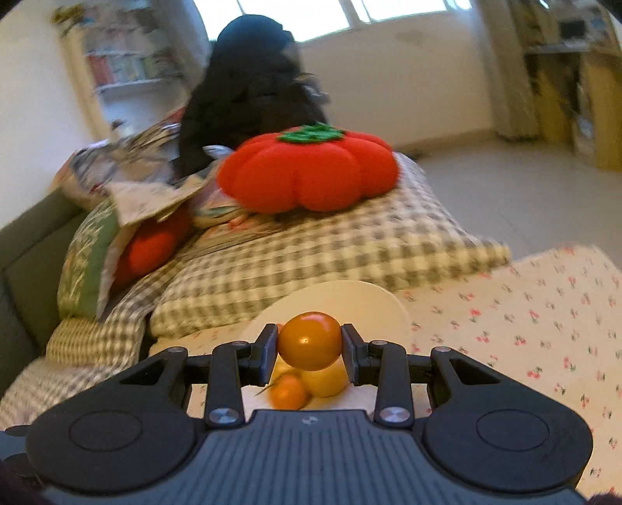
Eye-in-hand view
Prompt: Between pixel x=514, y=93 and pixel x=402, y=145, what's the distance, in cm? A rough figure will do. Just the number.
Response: 101

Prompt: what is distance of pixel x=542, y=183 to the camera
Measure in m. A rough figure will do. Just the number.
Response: 1.10

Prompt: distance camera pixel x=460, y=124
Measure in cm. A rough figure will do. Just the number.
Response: 183

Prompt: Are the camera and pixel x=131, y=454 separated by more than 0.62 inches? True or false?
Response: True.

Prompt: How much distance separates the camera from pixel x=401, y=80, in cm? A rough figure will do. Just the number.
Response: 176

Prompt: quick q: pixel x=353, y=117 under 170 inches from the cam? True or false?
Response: True.

